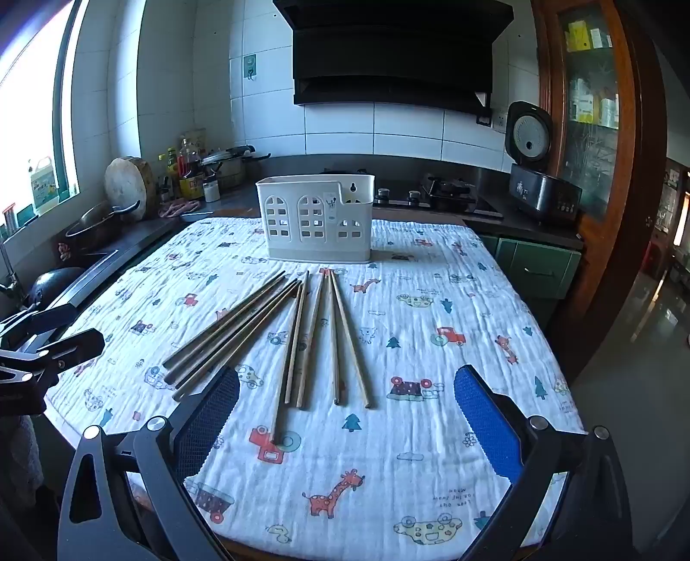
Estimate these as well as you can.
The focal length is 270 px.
1. Tell which is farther away: pixel [359, 232] or pixel [236, 140].
pixel [236, 140]
2. depth from camera for pixel [263, 372]
Measure in cm. Number only.
25.9
3. Which is nearest the camera out of pixel [243, 127] and pixel [461, 321]?
pixel [461, 321]
